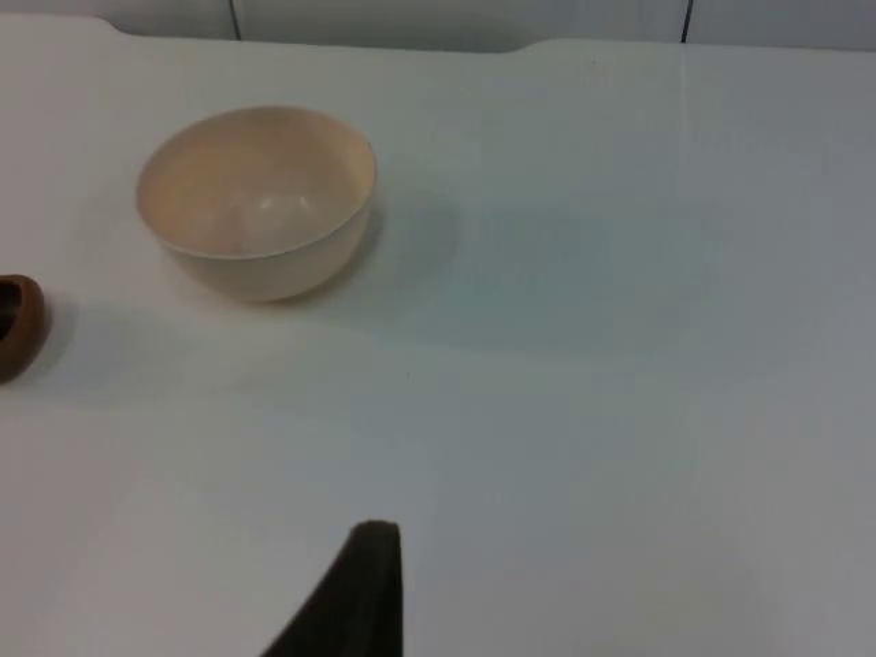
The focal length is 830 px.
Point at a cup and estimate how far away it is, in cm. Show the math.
Pixel: (21, 325)
Endpoints: (25, 277), (25, 368)
Apparent size = 368 − 277 = 91 px
Physical size ≈ 5.8 cm
Depth = focal length × physical size / apparent size = 830 × 5.8 / 91 = 52.9 cm
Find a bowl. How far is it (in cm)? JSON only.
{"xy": [258, 201], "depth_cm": 58.5}
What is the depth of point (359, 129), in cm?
65.7
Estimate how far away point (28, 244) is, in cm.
58.4
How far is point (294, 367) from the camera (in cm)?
50.3
